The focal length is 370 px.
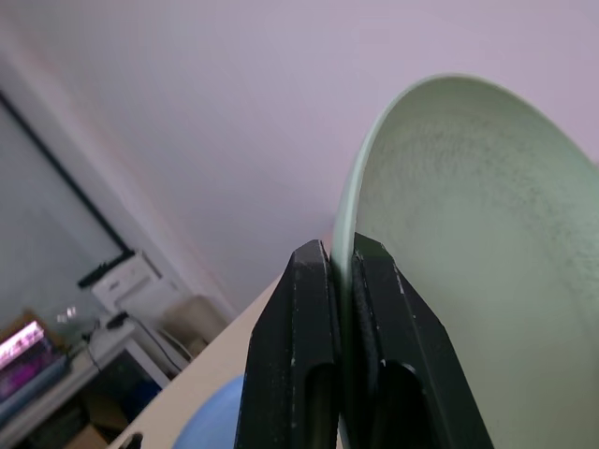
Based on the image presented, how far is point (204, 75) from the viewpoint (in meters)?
0.88

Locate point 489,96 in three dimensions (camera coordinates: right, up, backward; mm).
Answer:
(83, 55, -157)

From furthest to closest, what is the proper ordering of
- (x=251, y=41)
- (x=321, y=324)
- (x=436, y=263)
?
(x=251, y=41) > (x=436, y=263) > (x=321, y=324)

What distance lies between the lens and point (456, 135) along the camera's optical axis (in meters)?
0.15

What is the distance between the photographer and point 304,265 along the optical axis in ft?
0.25

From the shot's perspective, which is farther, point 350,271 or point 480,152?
point 480,152

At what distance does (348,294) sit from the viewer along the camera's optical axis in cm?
7.5

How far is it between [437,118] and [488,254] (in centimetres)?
6.2

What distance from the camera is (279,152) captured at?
88.2cm

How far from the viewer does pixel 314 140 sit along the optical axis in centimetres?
81.3

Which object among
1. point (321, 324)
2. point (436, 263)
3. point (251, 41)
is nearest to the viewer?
point (321, 324)

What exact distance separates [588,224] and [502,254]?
55 mm

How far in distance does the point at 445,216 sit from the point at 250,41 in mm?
751

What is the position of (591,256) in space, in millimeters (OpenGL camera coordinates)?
(143, -16, -175)

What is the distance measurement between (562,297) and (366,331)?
0.15 meters

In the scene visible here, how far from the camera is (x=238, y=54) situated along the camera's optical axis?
80.2 cm

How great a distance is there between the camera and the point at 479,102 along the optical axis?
0.16 meters

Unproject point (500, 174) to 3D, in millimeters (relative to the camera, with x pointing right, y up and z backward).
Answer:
(96, 23, -171)

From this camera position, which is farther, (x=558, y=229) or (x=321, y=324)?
(x=558, y=229)

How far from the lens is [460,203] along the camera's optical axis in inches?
6.09

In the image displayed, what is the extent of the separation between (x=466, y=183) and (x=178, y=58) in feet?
2.96

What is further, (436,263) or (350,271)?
(436,263)

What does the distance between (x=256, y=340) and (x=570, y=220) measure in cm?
18.4
